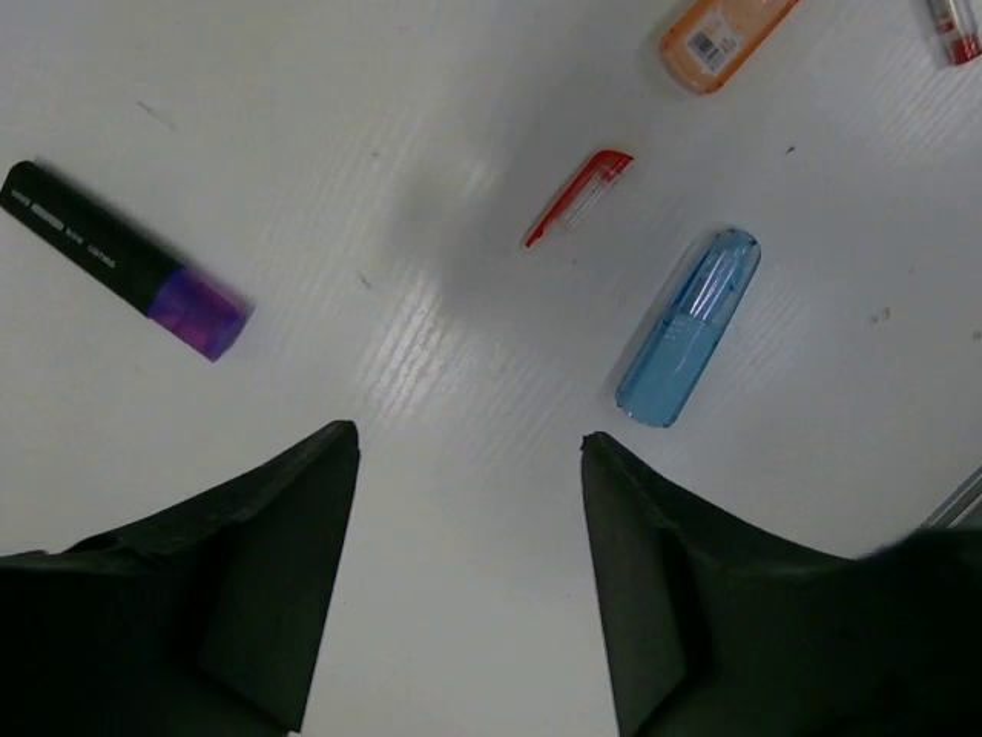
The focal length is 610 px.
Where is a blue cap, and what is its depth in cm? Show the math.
Position in the image: (691, 327)
Endpoints: (637, 419), (742, 231)
Size in the image = sqrt((742 - 637)**2 + (419 - 231)**2) = 215 px
Physical size ~ 8.4 cm
Distance = focal length * physical size / size in the image = 610 * 8.4 / 215 = 23.8 cm
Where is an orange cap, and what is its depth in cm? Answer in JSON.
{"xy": [720, 34], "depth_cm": 20.3}
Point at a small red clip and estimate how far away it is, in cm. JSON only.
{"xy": [579, 198], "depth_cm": 23.6}
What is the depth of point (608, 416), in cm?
26.6
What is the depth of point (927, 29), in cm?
21.0
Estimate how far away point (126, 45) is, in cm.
22.7
